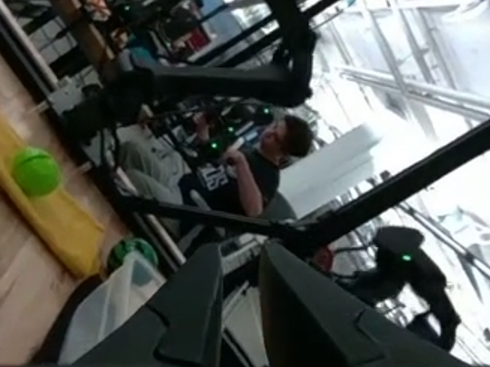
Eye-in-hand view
Prompt: i wonder if the green ball at (x=36, y=173) is wider than 8 centimetres
Response: nope

Prompt: The green ball at (x=36, y=173) — depth in centimetres?
Response: I'd say 50.2 centimetres.

